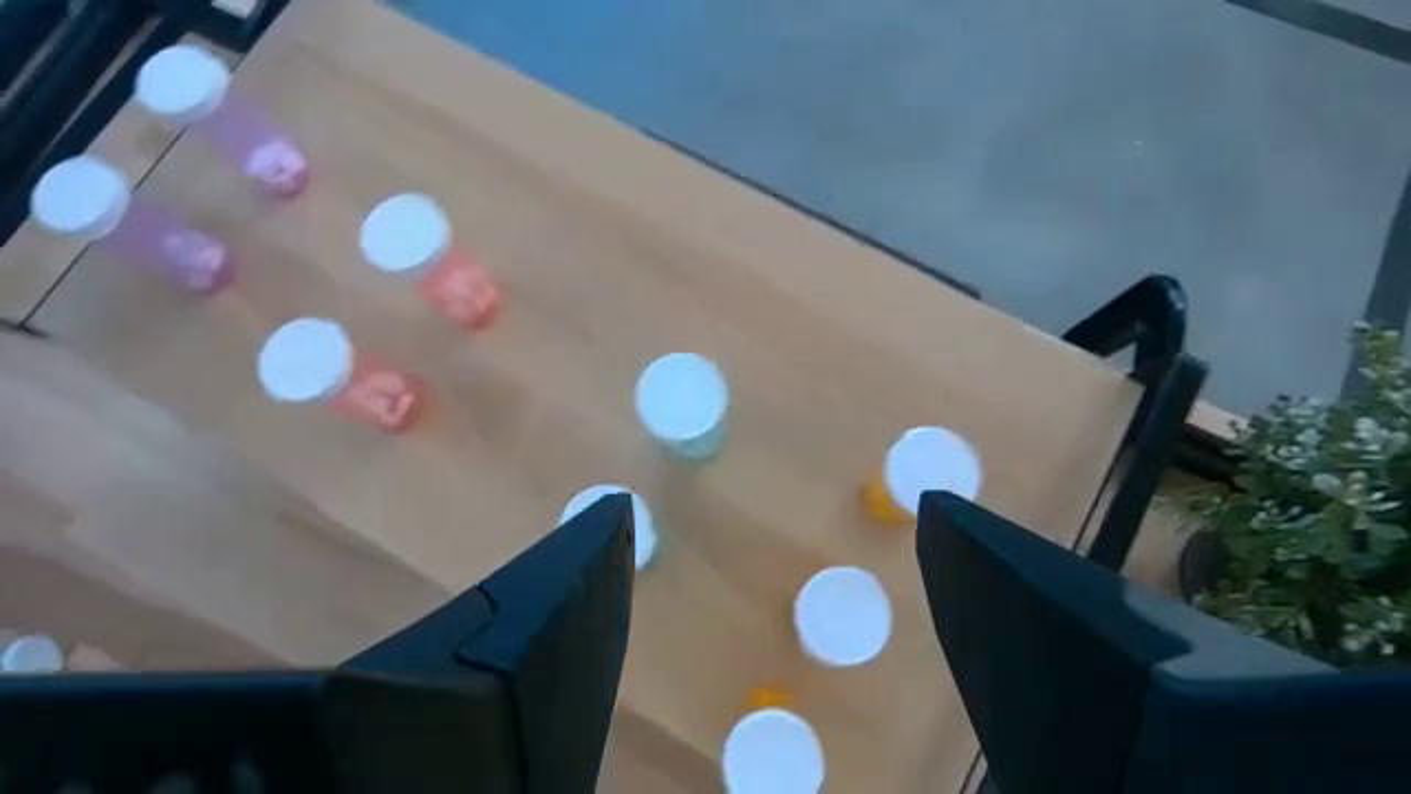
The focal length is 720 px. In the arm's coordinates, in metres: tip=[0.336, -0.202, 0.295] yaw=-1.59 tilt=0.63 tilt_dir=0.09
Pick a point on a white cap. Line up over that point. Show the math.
White cap: pixel (841, 605)
Spot straight below the gripper: (781, 562)
Gap right in the picture: about 0.015 m
Gap up in the picture: about -0.015 m
Picture right, in the arm's axes = (cos(yaw), sin(yaw)) = (cos(-1.59), sin(-1.59)) = (-0.019, -1.000)
Picture up, in the arm's axes = (-sin(yaw), cos(yaw)) = (1.000, -0.019)
Move = gap right * picture right + gap up * picture up = 0.015 * (-0.019, -1.000) + (-0.015) * (1.000, -0.019) = (-0.015, -0.015) m
Target = tip + move = (0.336, -0.202) + (-0.015, -0.015) = (0.321, -0.217) m
Length of the move = sqrt((-0.015)^2 + (-0.015)^2) = 0.021 m
Already lined up (within 0.02 m)? 0.021 >= 0.02, so no
